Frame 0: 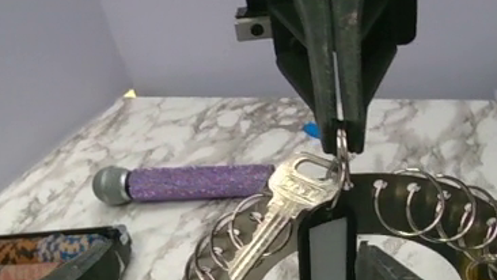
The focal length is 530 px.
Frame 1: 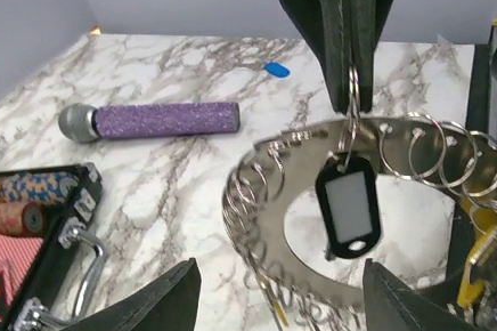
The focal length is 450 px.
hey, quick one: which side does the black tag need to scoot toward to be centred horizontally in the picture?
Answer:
left
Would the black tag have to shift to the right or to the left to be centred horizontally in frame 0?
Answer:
left
